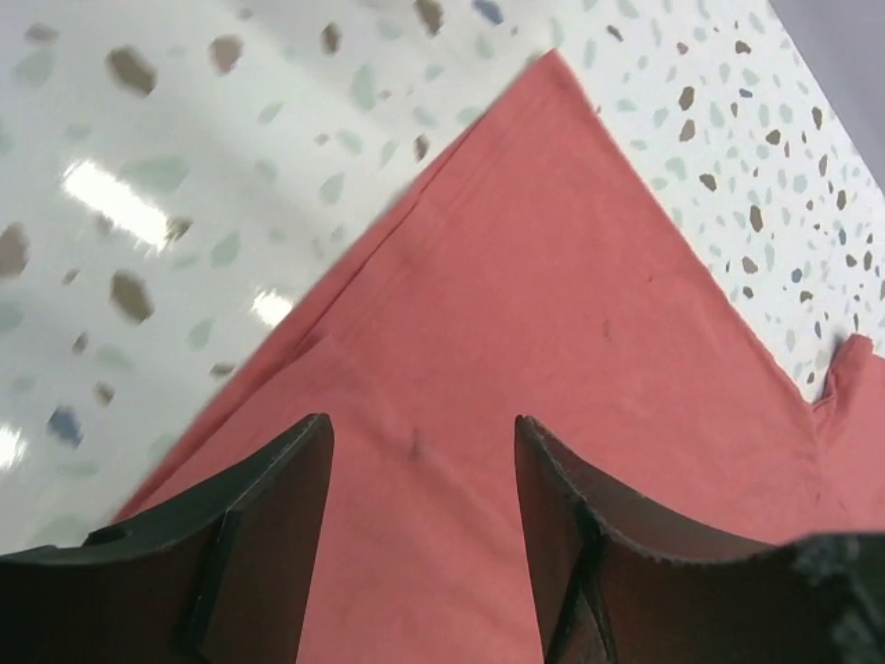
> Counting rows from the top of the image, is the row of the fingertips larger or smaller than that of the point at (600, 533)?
smaller
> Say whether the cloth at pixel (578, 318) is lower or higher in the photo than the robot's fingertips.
higher
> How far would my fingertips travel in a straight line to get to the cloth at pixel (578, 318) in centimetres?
20.4 cm
